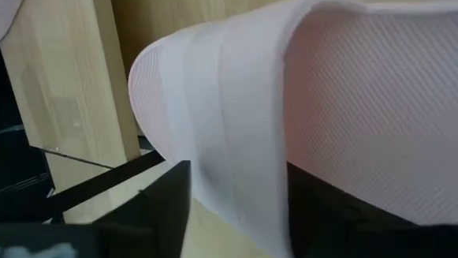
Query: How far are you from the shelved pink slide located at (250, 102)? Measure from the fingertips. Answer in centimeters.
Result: 4.1 cm
